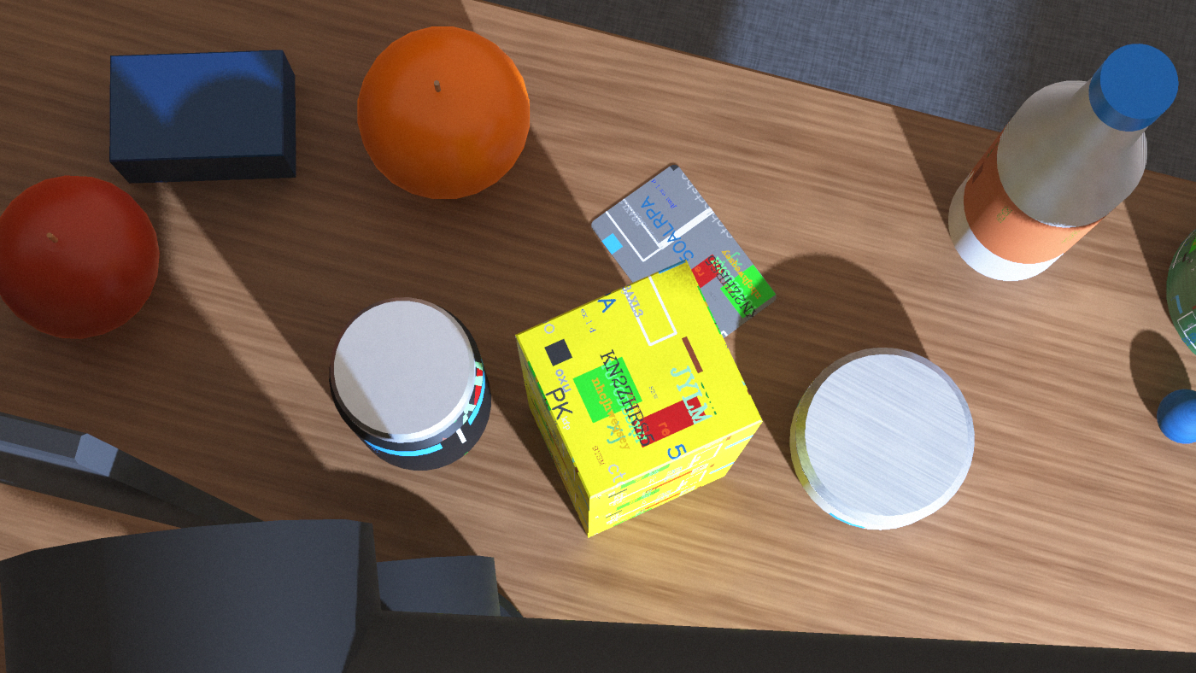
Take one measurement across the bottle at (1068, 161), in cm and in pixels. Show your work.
Physical size ≈ 5.8 cm
Edges: (1020, 109), (1112, 209)
Size in pixels = √((1112 - 1020)² + (209 - 109)²) = 136 px
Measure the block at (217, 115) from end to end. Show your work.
Physical size ≈ 8.8 cm
Edges: (110, 119), (295, 113)
Size in pixels = √((295 - 110)² + (119 - 113)²) = 185 px
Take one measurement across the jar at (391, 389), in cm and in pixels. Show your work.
Physical size ≈ 6.8 cm
Edges: (337, 408), (482, 360)
Size in pixels = √((482 - 337)² + (408 - 360)²) = 153 px
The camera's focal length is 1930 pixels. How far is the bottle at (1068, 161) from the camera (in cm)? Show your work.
Distance = focal length × physical size / size in pixels = 1930 × 5.8 / 136 = 82.3 cm
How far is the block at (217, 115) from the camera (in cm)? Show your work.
Distance = focal length × physical size / size in pixels = 1930 × 8.8 / 185 = 91.8 cm
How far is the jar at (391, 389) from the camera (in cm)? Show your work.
Distance = focal length × physical size / size in pixels = 1930 × 6.8 / 153 = 85.8 cm
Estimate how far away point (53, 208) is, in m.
0.890
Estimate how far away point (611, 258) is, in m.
0.959
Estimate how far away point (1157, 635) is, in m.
0.928
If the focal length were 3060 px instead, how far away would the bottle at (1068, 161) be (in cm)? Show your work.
Distance = focal length × physical size / size in pixels = 3060 × 5.8 / 136 = 130.5 cm
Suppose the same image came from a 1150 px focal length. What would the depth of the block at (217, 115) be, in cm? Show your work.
Distance = focal length × physical size / size in pixels = 1150 × 8.8 / 185 = 54.7 cm
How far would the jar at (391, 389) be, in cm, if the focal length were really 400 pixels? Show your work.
Distance = focal length × physical size / size in pixels = 400 × 6.8 / 153 = 17.8 cm
